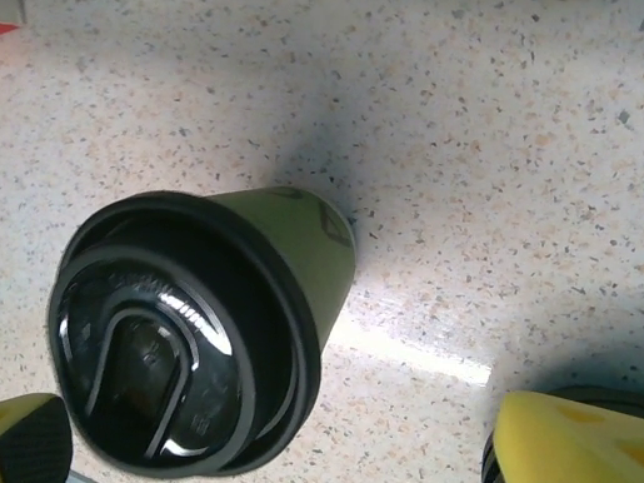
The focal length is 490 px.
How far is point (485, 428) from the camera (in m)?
0.225
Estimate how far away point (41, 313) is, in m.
0.326
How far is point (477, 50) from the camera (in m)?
0.191
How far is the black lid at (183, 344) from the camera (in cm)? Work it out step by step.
True span ≈ 7.8 cm
Edges: (149, 195), (214, 473)
Apparent span = √((214 − 149)² + (473 − 195)²) = 285 px
Distance from the camera = focal length × true span / apparent span = 490 × 7.8 / 285 = 13.4 cm
